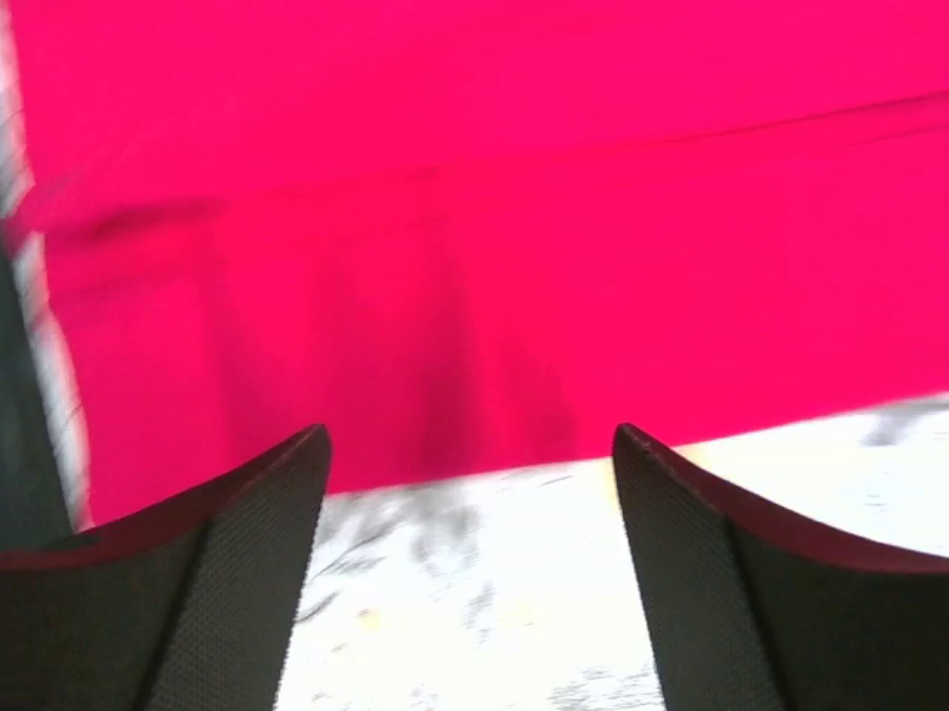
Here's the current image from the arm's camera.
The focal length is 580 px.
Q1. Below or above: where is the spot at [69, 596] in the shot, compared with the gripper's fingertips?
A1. In the shot, the spot at [69, 596] is below the gripper's fingertips.

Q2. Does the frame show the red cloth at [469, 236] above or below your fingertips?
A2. In the frame, the red cloth at [469, 236] is above the fingertips.

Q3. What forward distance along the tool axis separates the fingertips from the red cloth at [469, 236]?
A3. 9.8 cm in the pointing direction.

